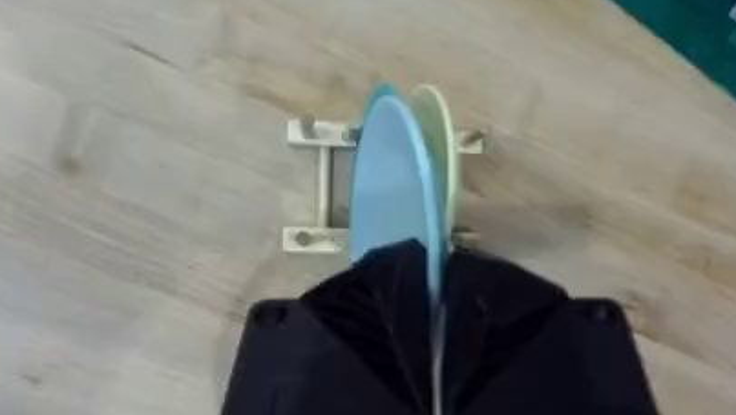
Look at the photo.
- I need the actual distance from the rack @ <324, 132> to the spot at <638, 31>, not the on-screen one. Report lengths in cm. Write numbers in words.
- twenty-four centimetres
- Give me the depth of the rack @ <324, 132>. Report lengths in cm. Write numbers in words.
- forty-four centimetres
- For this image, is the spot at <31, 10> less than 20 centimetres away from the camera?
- no
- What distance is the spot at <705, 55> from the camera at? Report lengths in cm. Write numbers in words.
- forty-six centimetres
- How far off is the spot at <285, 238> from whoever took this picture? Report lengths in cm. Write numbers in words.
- forty-three centimetres
